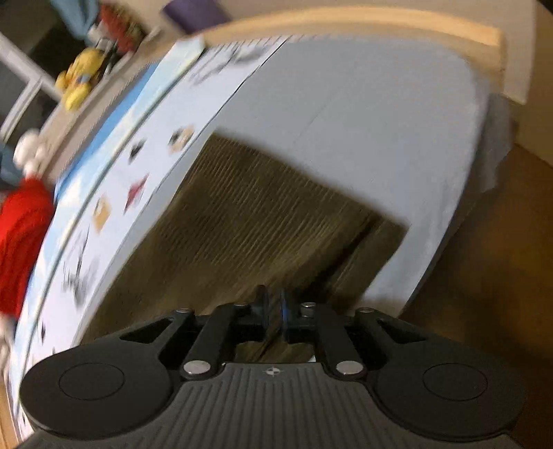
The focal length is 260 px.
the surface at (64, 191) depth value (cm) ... 79.1
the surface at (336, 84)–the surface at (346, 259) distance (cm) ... 24.7
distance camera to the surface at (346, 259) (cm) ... 17.4
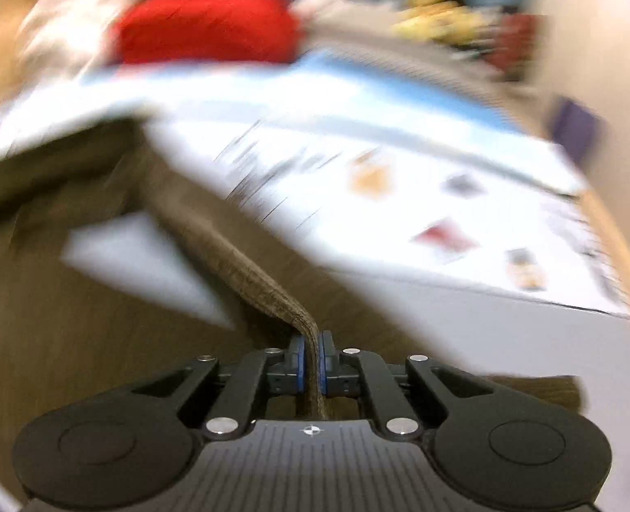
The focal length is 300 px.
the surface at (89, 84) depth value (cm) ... 56.3
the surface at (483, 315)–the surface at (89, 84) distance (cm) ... 99.1
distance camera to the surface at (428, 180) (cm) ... 43.5
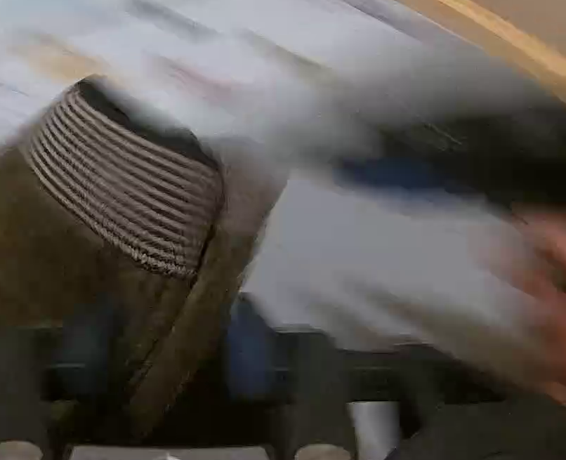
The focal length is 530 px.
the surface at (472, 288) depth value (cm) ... 41.5
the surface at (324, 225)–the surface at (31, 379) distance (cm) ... 36.3
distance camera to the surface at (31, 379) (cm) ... 7.7
